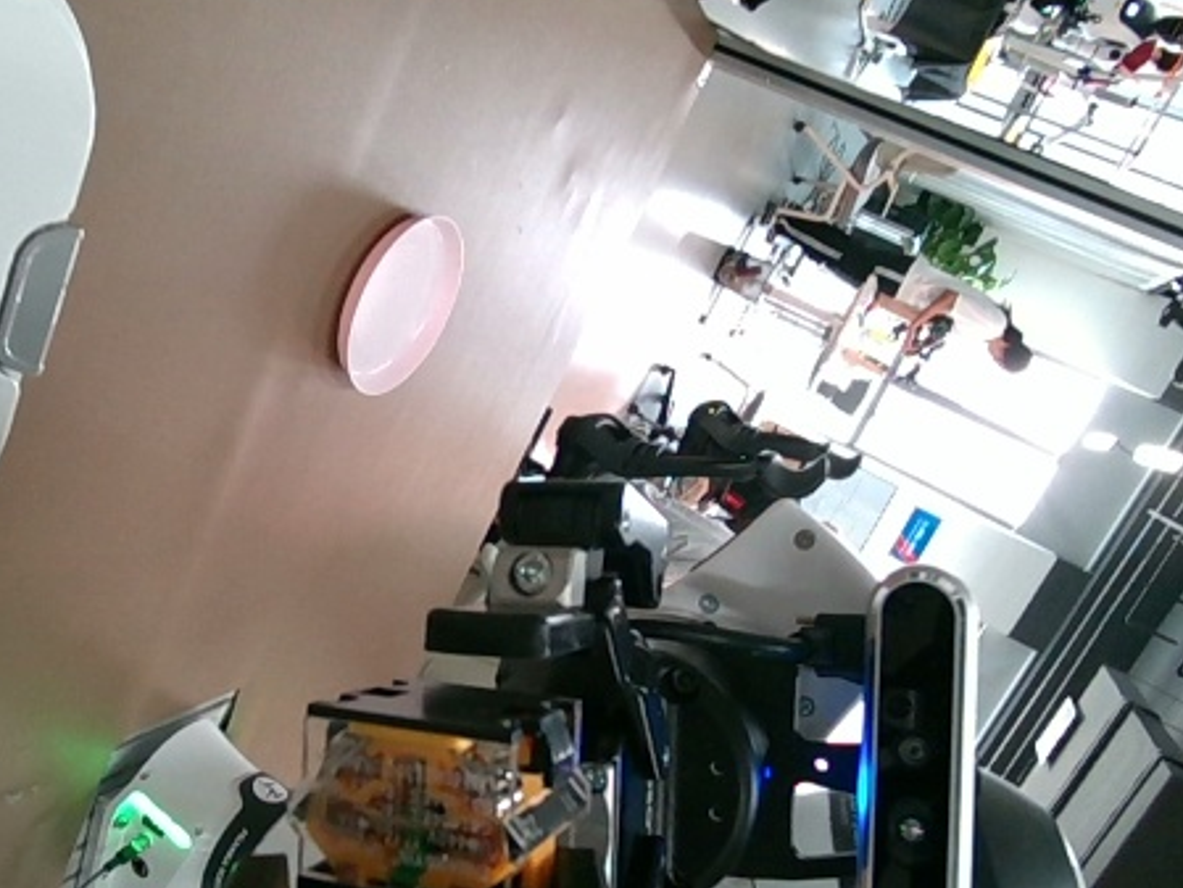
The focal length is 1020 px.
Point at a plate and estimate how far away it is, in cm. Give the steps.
Position in the image: (404, 291)
Edges: (360, 391), (438, 216)
Span in the image = √((438 - 360)² + (391 - 216)²) = 192 px
True span ≈ 18.5 cm
Depth = focal length × true span / span in the image = 1020 × 18.5 / 192 = 98.3 cm
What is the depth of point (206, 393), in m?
0.816
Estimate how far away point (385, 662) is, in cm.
155.6
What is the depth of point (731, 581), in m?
0.351
